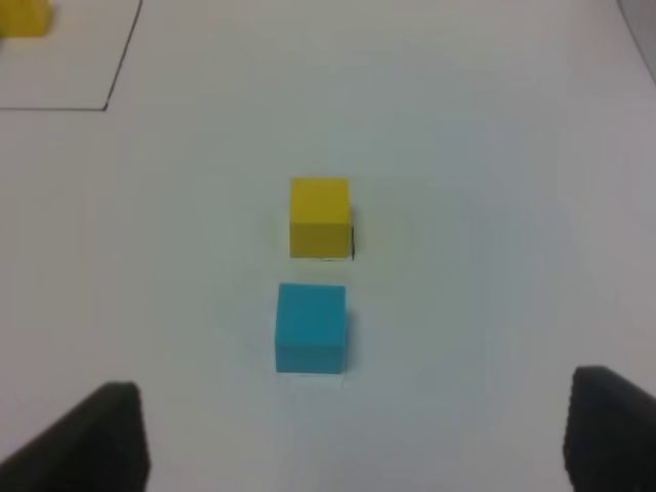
What is the depth gap between the gripper fingertips and the loose yellow cube located at (321, 217), along the approach direction only?
A) 46 mm B) 483 mm C) 221 mm D) 101 mm
=> C
How far does the hand have to reach forward to get level with the loose sky-blue cube located at (311, 328)?
A) 471 mm B) 805 mm C) 161 mm D) 276 mm
=> C
So if I just push forward from here, do I pass within 30 mm of the loose sky-blue cube located at (311, 328)?
A) Yes B) No
=> B
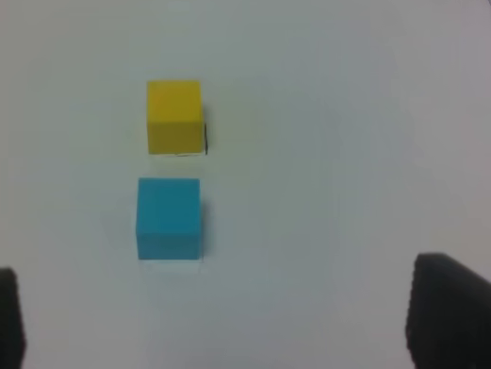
What is the depth gap between the gripper fingertips and the yellow block located at (173, 116), along the approach direction only?
A) 124 mm B) 182 mm
=> B
How far does the hand have to reach forward to get level with the sky-blue block located at (169, 218)?
A) 271 mm B) 133 mm C) 190 mm D) 94 mm
=> B
So if I just push forward from here, do I pass within 12 mm of the yellow block located at (173, 116)?
A) Yes B) No
=> B
